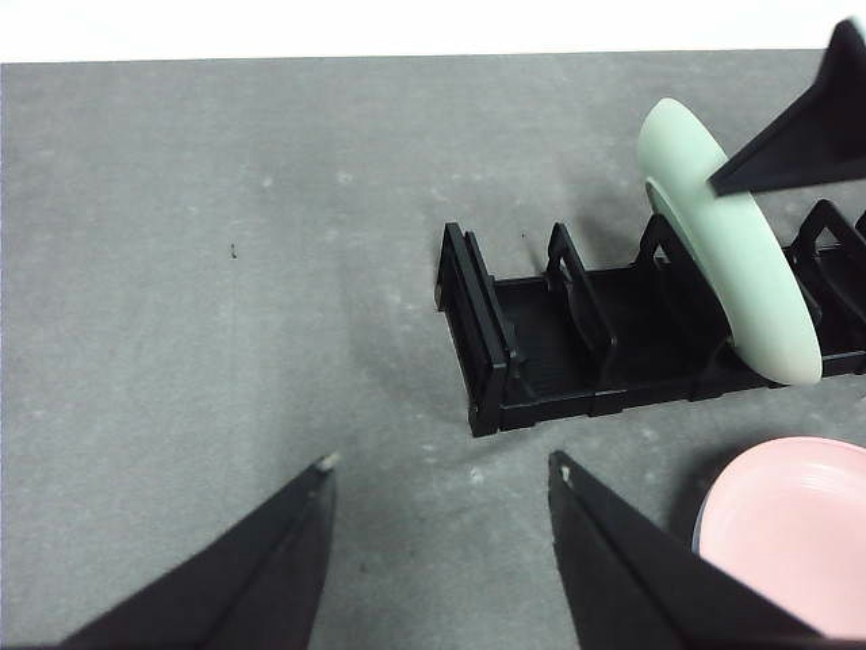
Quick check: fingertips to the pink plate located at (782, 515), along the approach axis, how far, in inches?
about 8.4 inches
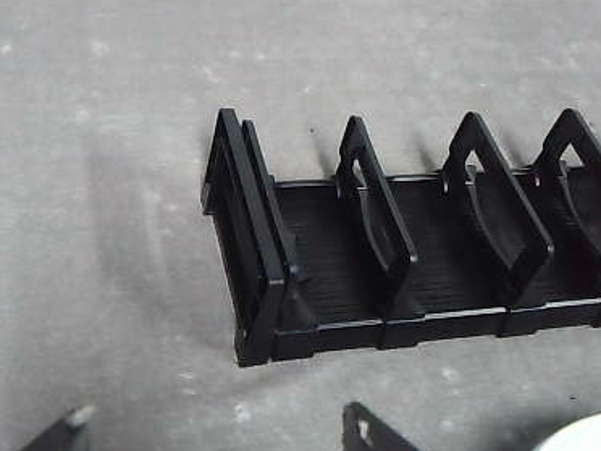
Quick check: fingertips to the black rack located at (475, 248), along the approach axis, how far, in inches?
about 12.9 inches
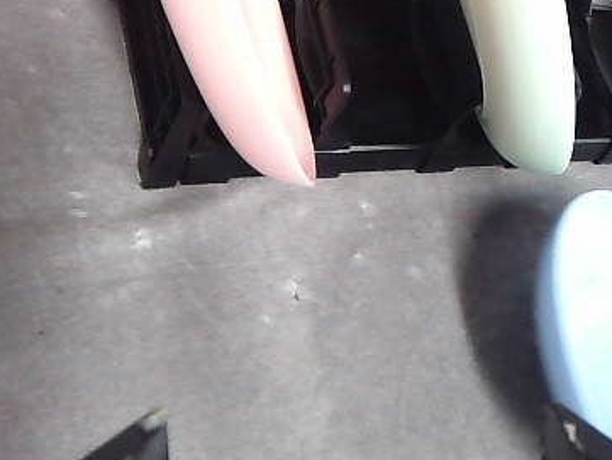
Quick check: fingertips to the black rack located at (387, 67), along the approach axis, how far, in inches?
about 14.1 inches
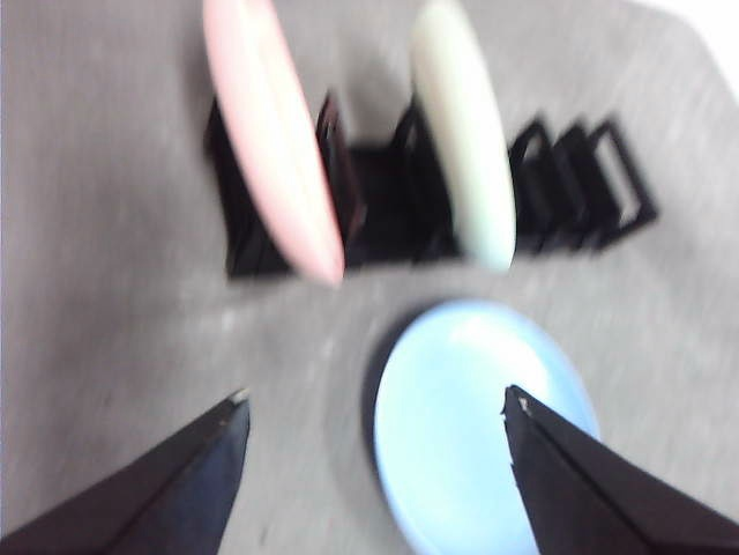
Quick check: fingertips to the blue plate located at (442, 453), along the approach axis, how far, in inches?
about 8.6 inches
